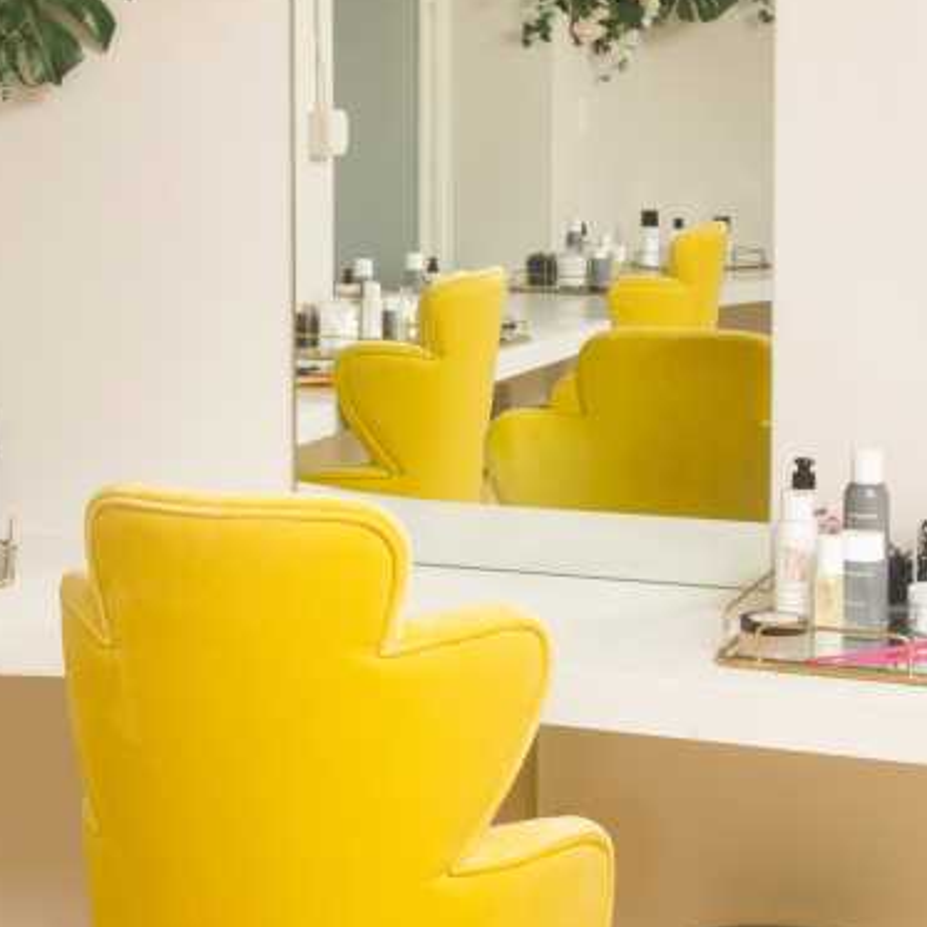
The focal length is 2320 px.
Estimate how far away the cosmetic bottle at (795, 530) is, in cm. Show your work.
Edge pixels: (803, 456), (789, 618)
Real size ~ 18.8 cm
Size in pixels = sqrt((803 - 789)**2 + (618 - 456)**2) = 163 px
Distance = focal length * real size / size in pixels = 2320 * 18.8 / 163 = 267.6 cm
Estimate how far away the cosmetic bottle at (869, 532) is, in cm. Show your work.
Edge pixels: (868, 449), (867, 637)
Real size ~ 21.0 cm
Size in pixels = sqrt((868 - 867)**2 + (637 - 449)**2) = 188 px
Distance = focal length * real size / size in pixels = 2320 * 21.0 / 188 = 259.1 cm
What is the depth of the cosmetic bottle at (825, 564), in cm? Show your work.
Edge pixels: (829, 510), (827, 631)
Real size ~ 13.5 cm
Size in pixels = sqrt((829 - 827)**2 + (631 - 510)**2) = 121 px
Distance = focal length * real size / size in pixels = 2320 * 13.5 / 121 = 258.8 cm
